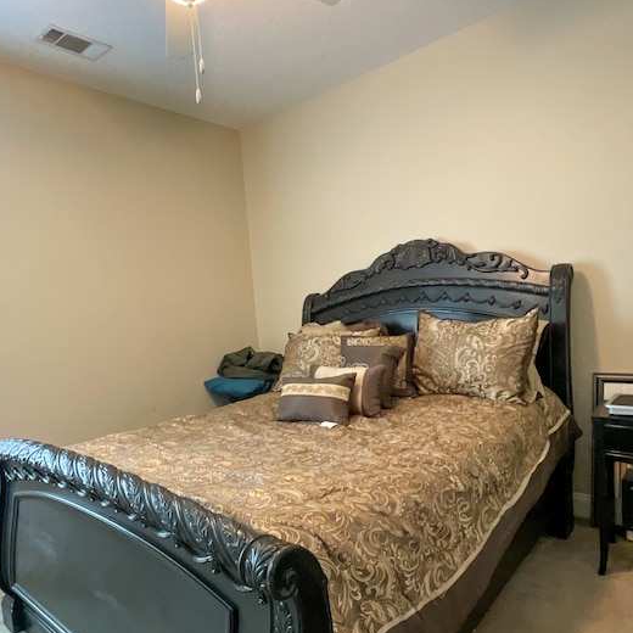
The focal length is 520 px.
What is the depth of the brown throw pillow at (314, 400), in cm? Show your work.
Edges: (278, 397), (350, 400)
True size ≈ 34.3 cm
Size in the image = √((350 - 278)² + (400 - 397)²) = 72 px
Depth = focal length · true size / size in the image = 520 · 34.3 / 72 = 247.7 cm
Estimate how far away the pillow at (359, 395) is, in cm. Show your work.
Edges: (313, 377), (384, 377)
True size ≈ 33.9 cm
Size in the image = 384 - 313 = 71 px
Depth = focal length · true size / size in the image = 520 · 33.9 / 71 = 248.3 cm
